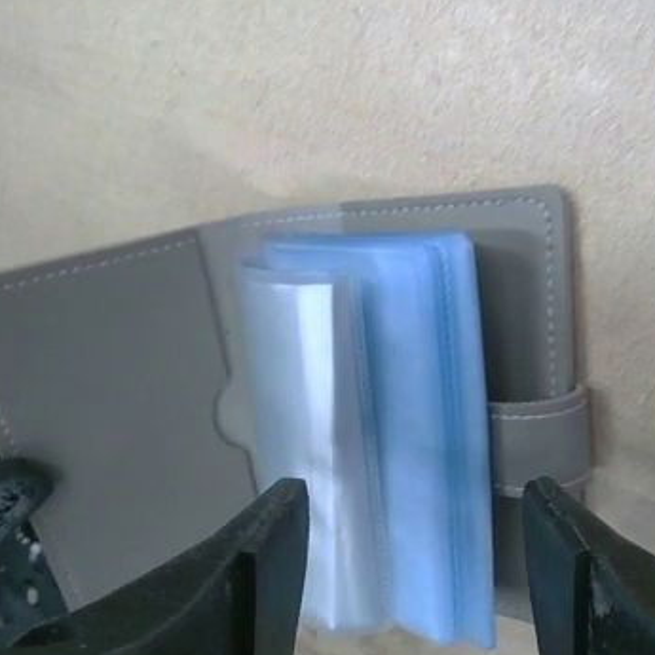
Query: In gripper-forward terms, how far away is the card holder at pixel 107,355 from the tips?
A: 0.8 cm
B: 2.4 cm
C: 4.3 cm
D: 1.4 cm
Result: C
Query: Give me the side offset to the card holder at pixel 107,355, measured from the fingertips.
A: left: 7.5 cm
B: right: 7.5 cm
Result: A
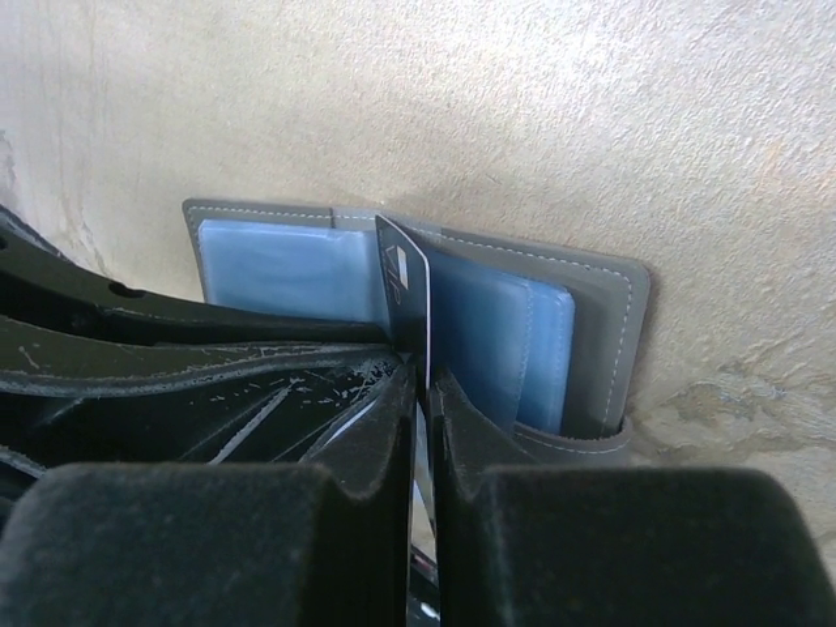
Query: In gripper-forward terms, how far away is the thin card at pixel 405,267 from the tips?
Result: 2.3 cm.
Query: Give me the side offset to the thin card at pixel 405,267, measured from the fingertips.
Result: Left: 0.5 cm.
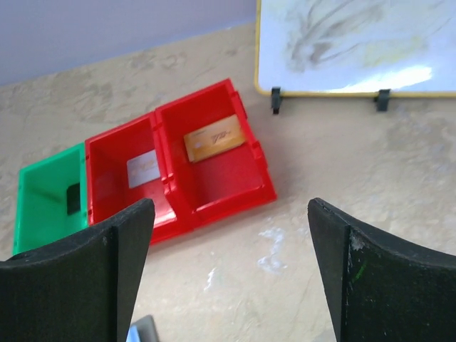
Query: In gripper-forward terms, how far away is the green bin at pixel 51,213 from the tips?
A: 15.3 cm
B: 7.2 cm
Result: A
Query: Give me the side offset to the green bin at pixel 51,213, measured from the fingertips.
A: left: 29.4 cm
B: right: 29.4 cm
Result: A
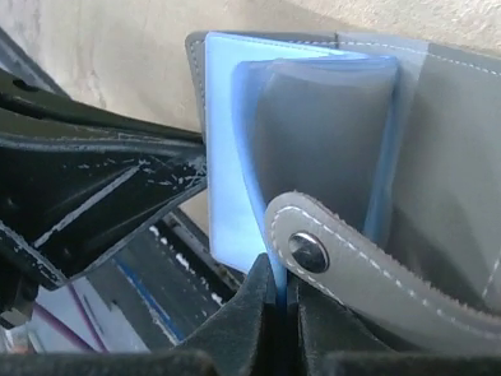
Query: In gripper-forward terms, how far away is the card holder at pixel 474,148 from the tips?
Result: 1.0 cm.
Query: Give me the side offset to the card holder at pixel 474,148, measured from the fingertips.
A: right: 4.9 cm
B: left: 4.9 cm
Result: A
